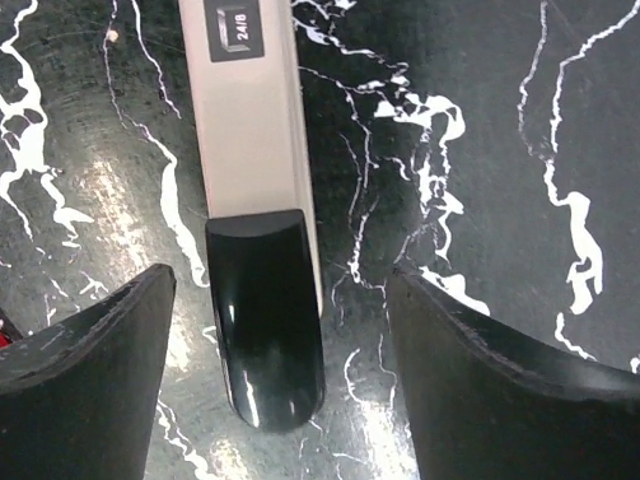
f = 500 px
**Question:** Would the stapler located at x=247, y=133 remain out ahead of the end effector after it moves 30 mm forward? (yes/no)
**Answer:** no

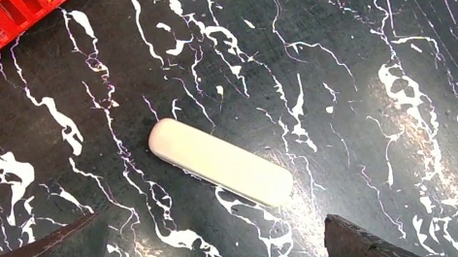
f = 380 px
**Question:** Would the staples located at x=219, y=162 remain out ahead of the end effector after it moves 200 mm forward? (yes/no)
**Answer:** no

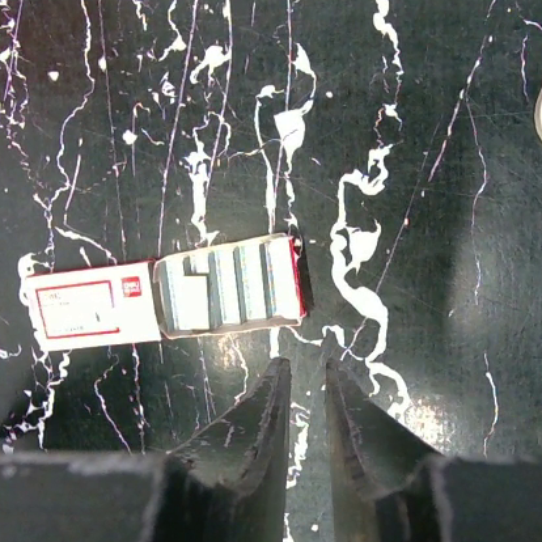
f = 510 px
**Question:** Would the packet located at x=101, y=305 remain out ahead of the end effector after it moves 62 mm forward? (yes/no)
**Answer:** yes

